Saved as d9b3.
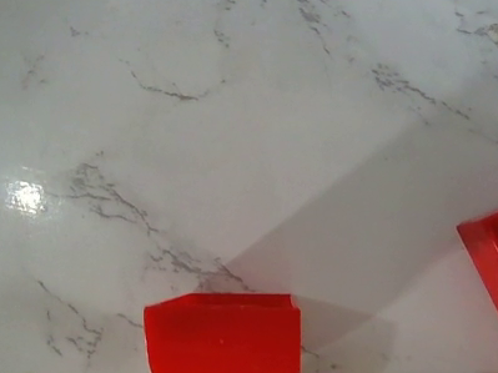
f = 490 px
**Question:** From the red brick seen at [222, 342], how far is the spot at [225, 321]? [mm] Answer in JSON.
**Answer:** {"estimate_mm": 4}

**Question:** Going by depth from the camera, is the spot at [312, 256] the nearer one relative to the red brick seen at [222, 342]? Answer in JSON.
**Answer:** {"estimate": false}

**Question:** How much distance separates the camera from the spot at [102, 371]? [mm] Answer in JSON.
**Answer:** {"estimate_mm": 142}

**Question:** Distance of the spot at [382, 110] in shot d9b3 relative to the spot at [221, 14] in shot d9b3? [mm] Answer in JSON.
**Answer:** {"estimate_mm": 58}

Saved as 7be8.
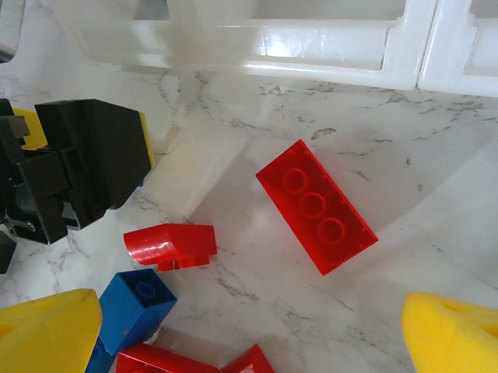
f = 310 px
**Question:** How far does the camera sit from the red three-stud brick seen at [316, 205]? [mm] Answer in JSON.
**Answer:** {"estimate_mm": 157}

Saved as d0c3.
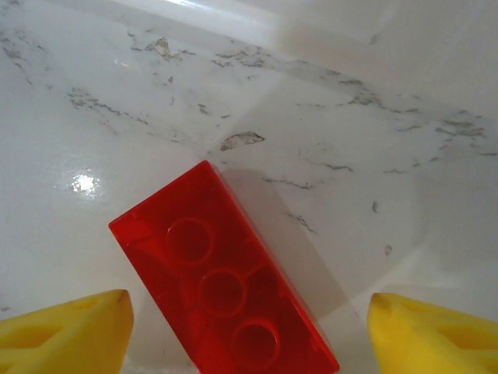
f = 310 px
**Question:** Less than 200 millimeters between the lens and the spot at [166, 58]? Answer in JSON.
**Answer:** {"estimate": true}

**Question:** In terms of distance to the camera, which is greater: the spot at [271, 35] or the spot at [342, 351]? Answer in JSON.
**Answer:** {"estimate": "spot at [342, 351]"}

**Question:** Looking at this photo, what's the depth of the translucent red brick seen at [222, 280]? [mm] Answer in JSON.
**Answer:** {"estimate_mm": 82}

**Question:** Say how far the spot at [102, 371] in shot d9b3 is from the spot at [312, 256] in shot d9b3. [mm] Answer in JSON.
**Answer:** {"estimate_mm": 72}

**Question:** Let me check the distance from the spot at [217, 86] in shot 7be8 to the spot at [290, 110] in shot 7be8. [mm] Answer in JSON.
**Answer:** {"estimate_mm": 59}

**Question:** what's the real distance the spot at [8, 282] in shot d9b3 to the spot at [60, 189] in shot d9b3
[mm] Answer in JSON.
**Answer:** {"estimate_mm": 34}

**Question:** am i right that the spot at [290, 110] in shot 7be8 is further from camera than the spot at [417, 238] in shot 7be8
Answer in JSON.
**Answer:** {"estimate": true}

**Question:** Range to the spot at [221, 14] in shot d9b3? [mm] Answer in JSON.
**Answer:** {"estimate_mm": 157}

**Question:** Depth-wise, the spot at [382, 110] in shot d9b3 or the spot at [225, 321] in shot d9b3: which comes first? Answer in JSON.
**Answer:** {"estimate": "spot at [225, 321] in shot d9b3"}

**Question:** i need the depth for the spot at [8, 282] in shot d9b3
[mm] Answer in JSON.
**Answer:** {"estimate_mm": 148}

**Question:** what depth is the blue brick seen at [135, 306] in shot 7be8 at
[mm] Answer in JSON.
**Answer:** {"estimate_mm": 181}

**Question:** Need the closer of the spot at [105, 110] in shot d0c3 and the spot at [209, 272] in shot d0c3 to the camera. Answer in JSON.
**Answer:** {"estimate": "spot at [209, 272] in shot d0c3"}

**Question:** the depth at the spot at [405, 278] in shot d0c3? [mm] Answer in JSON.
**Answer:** {"estimate_mm": 98}

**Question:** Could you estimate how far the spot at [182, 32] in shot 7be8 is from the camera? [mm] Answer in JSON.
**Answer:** {"estimate_mm": 177}

